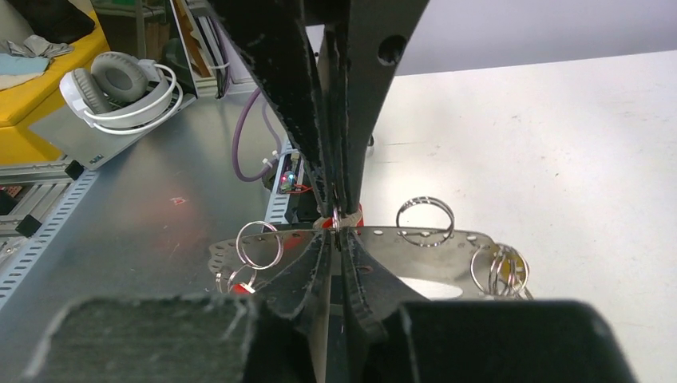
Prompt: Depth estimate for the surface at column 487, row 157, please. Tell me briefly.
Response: 501 mm, roughly.

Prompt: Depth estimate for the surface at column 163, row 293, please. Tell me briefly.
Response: 423 mm, roughly.

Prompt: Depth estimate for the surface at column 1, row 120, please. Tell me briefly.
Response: 1638 mm, roughly.

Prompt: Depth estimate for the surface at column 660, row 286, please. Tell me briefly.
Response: 347 mm, roughly.

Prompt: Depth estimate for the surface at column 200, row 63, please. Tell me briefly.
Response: 697 mm, roughly.

